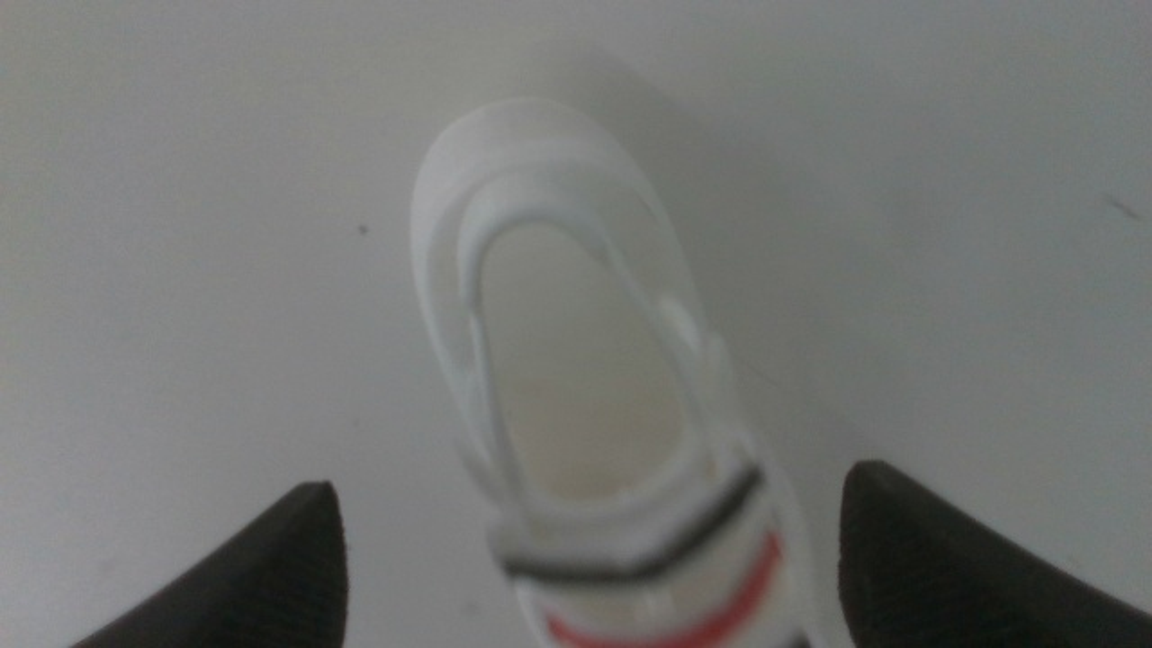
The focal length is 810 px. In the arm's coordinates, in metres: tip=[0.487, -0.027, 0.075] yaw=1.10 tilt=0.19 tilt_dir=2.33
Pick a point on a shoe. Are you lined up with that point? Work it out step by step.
Shoe: pixel (576, 360)
Spot straight below the gripper: (586, 421)
Error right in the image: about -0.002 m
Error up in the image: about 0.013 m
Image right, in the arm's axes = (cos(yaw), sin(yaw)) = (cos(1.10), sin(1.10)) = (0.454, 0.891)
Image up, in the arm's axes = (-sin(yaw), cos(yaw)) = (-0.891, 0.454)
Move = error right * image right + error up * image up = -0.002 * (0.454, 0.891) + 0.013 * (-0.891, 0.454) = (-0.012, 0.004) m
New position = tip + move = (0.487, -0.027) + (-0.012, 0.004) = (0.475, -0.023) m
Length of the move = sqrt((-0.012)^2 + 0.004^2) = 0.013 m
Lined up (within 0.02 m)? 0.013 < 0.02, so yes
